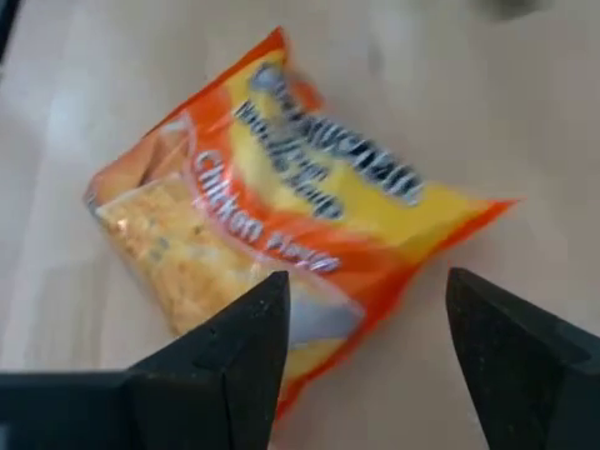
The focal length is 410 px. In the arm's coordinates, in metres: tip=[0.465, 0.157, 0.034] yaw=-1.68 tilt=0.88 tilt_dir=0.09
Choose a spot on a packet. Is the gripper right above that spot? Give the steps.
Packet: at (284, 213)
Going straight down, the gripper lands at: (373, 308)
Gap right in the image ≈ -0.026 m
Gap up in the image ≈ 0.030 m
Image right, in the arm's axes = (cos(yaw), sin(yaw)) = (cos(-1.68), sin(-1.68)) = (-0.109, -0.994)
Image up, in the arm's axes = (-sin(yaw), cos(yaw)) = (0.994, -0.109)
Move = gap right · image right + gap up · image up = -0.026 · (-0.109, -0.994) + 0.030 · (0.994, -0.109) = (0.033, 0.023) m
New position = tip + move = (0.465, 0.157) + (0.033, 0.023) = (0.498, 0.180) m
Length of the move = √(0.033² + 0.023²) = 0.040 m
Lined up (within 0.02 m)? 0.040 ≥ 0.02, so no
